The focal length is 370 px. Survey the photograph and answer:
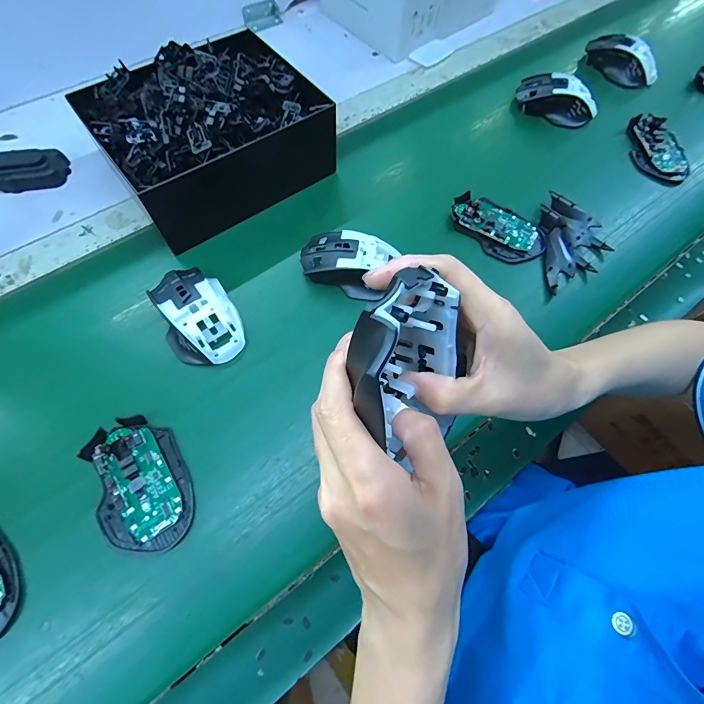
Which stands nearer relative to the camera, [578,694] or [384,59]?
[578,694]

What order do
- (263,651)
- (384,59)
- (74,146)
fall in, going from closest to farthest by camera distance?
(263,651) → (74,146) → (384,59)

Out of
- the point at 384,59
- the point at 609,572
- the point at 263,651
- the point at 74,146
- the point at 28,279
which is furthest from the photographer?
the point at 384,59

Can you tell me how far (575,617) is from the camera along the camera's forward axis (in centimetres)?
20.5

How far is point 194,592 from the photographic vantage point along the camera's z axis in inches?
11.55

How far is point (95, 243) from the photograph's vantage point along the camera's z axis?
423 millimetres

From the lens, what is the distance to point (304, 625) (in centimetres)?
28.9

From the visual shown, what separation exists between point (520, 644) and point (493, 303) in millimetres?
191

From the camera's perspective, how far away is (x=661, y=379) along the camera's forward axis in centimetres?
27.9

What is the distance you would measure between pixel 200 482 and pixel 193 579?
7.4 centimetres

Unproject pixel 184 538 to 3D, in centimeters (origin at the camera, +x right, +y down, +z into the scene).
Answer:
(-13.6, 15.2, 30.5)

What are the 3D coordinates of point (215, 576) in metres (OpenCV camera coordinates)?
(-0.109, 0.180, 0.300)

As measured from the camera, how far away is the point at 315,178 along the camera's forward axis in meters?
0.472

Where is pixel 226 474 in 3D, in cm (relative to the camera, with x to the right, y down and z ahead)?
(-11.3, 11.0, 33.6)

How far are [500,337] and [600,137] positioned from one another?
1.727 ft

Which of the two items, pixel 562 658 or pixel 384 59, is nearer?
pixel 562 658

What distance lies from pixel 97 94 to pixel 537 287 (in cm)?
52.6

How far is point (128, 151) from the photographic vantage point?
384 mm

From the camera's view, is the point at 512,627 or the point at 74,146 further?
the point at 74,146

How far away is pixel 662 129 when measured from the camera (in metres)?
0.514

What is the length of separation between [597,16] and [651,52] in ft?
0.570

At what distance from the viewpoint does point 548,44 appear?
2.020 ft

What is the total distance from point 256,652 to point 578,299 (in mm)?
460
